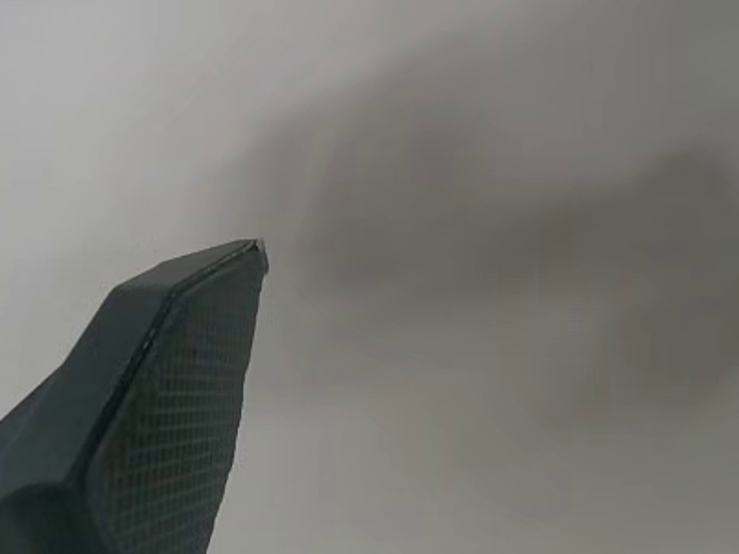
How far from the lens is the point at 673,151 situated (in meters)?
0.109

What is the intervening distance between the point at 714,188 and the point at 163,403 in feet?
0.281

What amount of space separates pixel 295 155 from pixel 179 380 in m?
0.055

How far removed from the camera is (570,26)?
0.112 m

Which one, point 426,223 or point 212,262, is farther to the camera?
point 426,223

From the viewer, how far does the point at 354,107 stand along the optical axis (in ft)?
0.387

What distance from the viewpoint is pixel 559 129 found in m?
0.112

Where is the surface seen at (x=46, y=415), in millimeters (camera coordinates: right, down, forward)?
(-27, 12, 66)

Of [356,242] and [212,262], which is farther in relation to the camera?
[356,242]

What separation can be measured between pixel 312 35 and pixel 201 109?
0.022m

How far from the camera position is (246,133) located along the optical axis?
0.396 ft

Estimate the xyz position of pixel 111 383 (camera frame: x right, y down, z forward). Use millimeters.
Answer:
(-22, 9, 66)

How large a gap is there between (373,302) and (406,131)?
28 millimetres

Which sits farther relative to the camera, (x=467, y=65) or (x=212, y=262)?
(x=467, y=65)

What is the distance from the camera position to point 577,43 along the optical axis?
11.2 cm

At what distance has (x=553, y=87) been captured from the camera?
0.113m

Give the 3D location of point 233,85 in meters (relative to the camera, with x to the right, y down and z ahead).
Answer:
(-0.022, -0.032, 0.122)

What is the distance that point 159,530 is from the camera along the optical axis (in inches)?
2.73

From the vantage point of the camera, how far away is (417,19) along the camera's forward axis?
0.117m

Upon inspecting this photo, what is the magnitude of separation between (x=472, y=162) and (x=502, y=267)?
0.057ft

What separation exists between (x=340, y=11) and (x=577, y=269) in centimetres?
5.8
